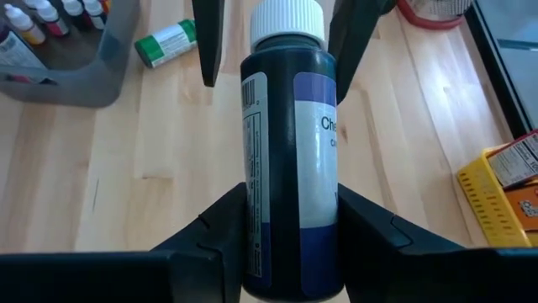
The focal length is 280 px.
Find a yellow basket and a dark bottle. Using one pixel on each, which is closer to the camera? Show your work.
Yellow basket: pixel (505, 234), depth ≈ 31.5 cm
Dark bottle: pixel (288, 68), depth ≈ 8.1 cm
Compare the depths: 8.1 < 31.5
Closer: dark bottle
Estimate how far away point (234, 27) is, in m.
0.395
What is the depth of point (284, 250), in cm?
7.8
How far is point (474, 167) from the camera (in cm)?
33.6
